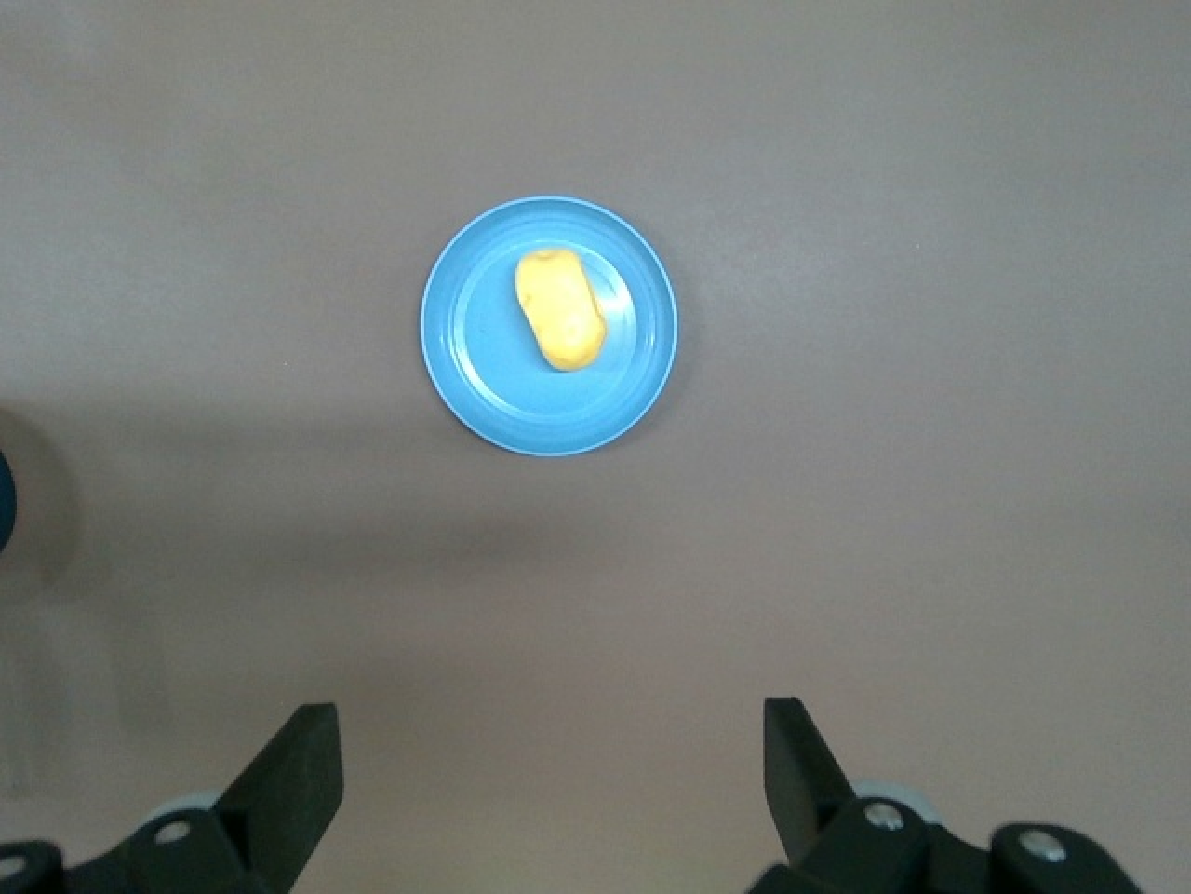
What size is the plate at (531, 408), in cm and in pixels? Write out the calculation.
True size ≈ 19.7 cm
Edges: (548, 196), (548, 455)
Size in the image = 455 − 196 = 259 px
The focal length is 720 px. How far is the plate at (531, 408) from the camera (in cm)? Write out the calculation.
Depth = focal length × true size ÷ size in the image = 720 × 19.7 ÷ 259 = 54.8 cm
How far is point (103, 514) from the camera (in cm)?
60.0
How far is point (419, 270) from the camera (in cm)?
56.6
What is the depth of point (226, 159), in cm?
55.5
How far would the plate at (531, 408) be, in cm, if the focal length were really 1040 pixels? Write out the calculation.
Depth = focal length × true size ÷ size in the image = 1040 × 19.7 ÷ 259 = 79.1 cm
